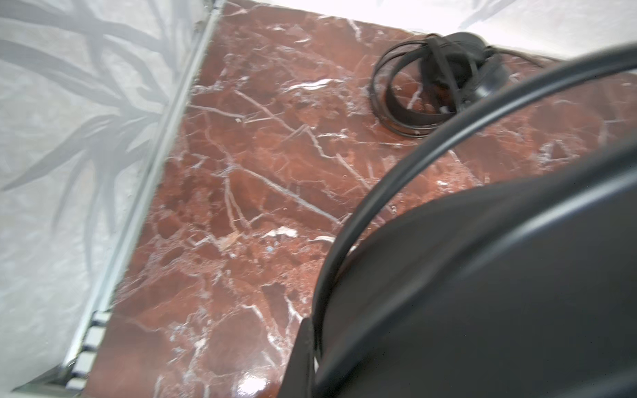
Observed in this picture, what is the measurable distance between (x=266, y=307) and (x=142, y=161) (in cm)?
35.4

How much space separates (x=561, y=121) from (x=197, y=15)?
83.2 cm

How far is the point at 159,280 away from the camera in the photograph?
0.343m

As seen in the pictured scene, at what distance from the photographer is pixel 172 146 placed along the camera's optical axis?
407 mm

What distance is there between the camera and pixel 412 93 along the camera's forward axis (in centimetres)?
47.7

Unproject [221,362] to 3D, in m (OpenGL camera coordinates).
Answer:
(-0.133, -0.209, -0.317)

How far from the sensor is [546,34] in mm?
528

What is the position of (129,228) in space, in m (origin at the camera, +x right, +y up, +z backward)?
(-0.317, -0.046, -0.392)

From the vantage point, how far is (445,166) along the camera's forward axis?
43.1cm

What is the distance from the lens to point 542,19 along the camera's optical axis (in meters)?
0.504

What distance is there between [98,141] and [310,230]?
34.9cm

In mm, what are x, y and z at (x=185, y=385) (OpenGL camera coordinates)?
(-177, -232, -307)

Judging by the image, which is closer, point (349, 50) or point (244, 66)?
point (244, 66)

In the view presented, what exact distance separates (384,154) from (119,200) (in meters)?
0.479

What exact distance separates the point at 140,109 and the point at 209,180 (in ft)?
0.626

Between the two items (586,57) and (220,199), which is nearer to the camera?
(586,57)

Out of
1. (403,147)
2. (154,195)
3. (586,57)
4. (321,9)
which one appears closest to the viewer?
(586,57)

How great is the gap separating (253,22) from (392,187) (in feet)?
1.912

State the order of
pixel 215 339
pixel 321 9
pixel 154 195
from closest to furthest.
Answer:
pixel 215 339
pixel 154 195
pixel 321 9

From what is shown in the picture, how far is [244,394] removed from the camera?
1.010 feet

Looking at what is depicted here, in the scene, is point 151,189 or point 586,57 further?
point 151,189

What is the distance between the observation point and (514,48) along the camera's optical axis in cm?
54.3

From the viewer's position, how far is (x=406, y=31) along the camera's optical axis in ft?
1.731
